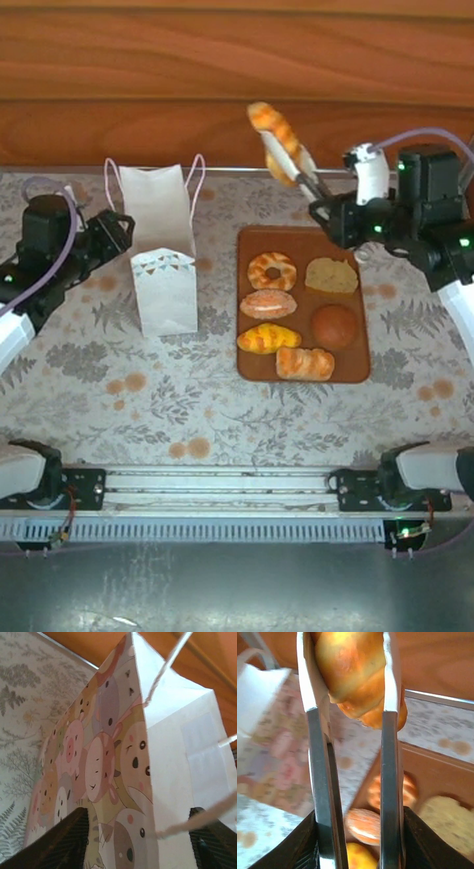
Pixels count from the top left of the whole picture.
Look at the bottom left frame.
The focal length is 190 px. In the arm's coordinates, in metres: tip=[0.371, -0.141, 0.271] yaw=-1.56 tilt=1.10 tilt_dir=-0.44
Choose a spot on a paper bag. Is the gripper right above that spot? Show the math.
Paper bag: at (175, 745)
Spot straight below the gripper: (20, 836)
Error right in the picture ≈ 0.097 m
Error up in the picture ≈ 0.092 m
Picture right, in the arm's axes = (cos(yaw), sin(yaw)) = (cos(-1.56), sin(-1.56)) = (0.011, -1.000)
Picture up, in the arm's axes = (-sin(yaw), cos(yaw)) = (1.000, 0.011)
Move = error right × picture right + error up × picture up = 0.097 × (0.011, -1.000) + 0.092 × (1.000, 0.011) = (0.093, -0.096) m
New position = tip + move = (0.371, -0.141) + (0.093, -0.096) = (0.464, -0.237) m
Length of the move = √(0.093² + (-0.096)²) = 0.134 m
Lined up (within 0.02 m)? 0.134 ≥ 0.02, so no
